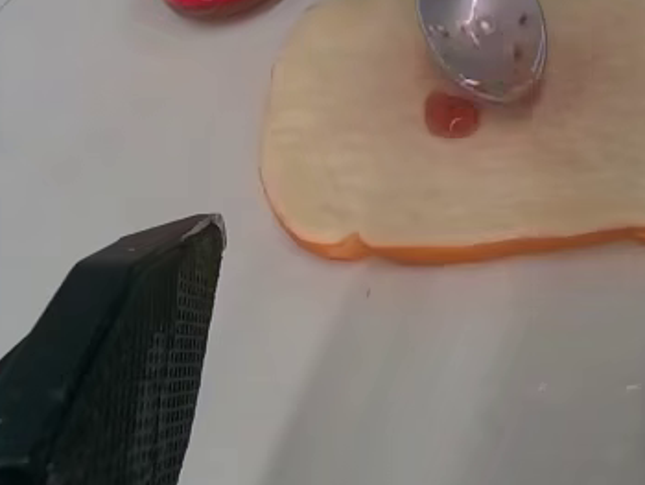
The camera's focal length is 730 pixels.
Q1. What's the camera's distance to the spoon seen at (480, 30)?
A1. The camera is 169 mm from the spoon seen at (480, 30).

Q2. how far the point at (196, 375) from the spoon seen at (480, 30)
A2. About 113 mm, straight-line.

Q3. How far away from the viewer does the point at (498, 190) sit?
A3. About 173 mm from the camera.

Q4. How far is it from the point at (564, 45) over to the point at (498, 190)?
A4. My estimate is 49 mm.

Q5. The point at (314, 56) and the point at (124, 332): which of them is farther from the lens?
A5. It would be the point at (314, 56).

